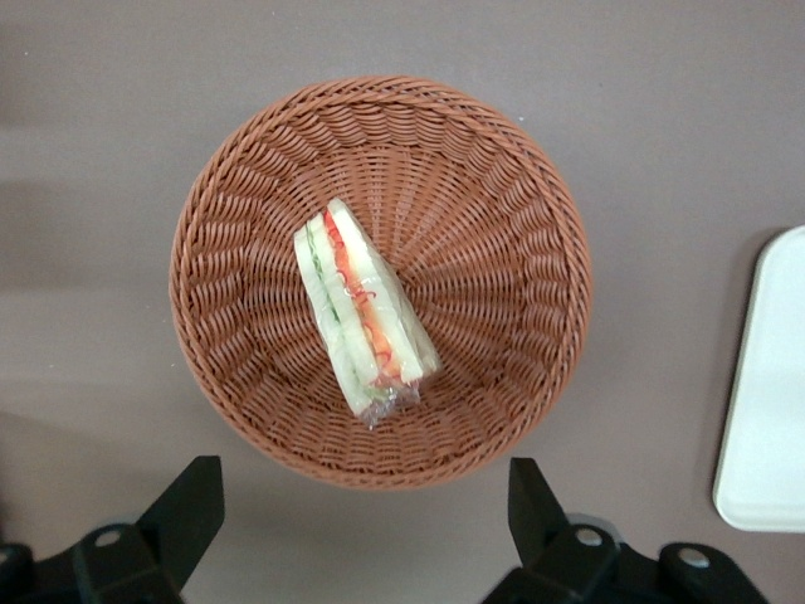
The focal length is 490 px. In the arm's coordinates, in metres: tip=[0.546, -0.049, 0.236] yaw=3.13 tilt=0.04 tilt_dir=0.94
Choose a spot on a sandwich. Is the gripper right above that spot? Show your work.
Sandwich: pixel (362, 316)
Going straight down, the gripper lands at: (387, 361)
Offset right in the picture ≈ -0.015 m
Offset up in the picture ≈ 0.021 m
Picture right, in the arm's axes = (cos(yaw), sin(yaw)) = (cos(3.13), sin(3.13)) = (-1.000, 0.012)
Picture up, in the arm's axes = (-sin(yaw), cos(yaw)) = (-0.012, -1.000)
Move = offset right × picture right + offset up × picture up = -0.015 × (-1.000, 0.012) + 0.021 × (-0.012, -1.000) = (0.015, -0.021) m
New position = tip + move = (0.546, -0.049) + (0.015, -0.021) = (0.561, -0.070) m
Distance to move = √(0.015² + (-0.021)²) = 0.026 m
Lined up (within 0.02 m)? 0.026 ≥ 0.02, so no
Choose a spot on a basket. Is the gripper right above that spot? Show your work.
Basket: pixel (528, 240)
Going straight down, the gripper lands at: (387, 361)
Offset right in the picture ≈ 0.099 m
Offset up in the picture ≈ 0.060 m
Picture right, in the arm's axes = (cos(yaw), sin(yaw)) = (cos(3.13), sin(3.13)) = (-1.000, 0.012)
Picture up, in the arm's axes = (-sin(yaw), cos(yaw)) = (-0.012, -1.000)
Move = offset right × picture right + offset up × picture up = 0.099 × (-1.000, 0.012) + 0.060 × (-0.012, -1.000) = (-0.100, -0.059) m
New position = tip + move = (0.546, -0.049) + (-0.100, -0.059) = (0.446, -0.108) m
Distance to move = √((-0.100)² + (-0.059)²) = 0.116 m
Lined up (within 0.02 m)? 0.116 ≥ 0.02, so no
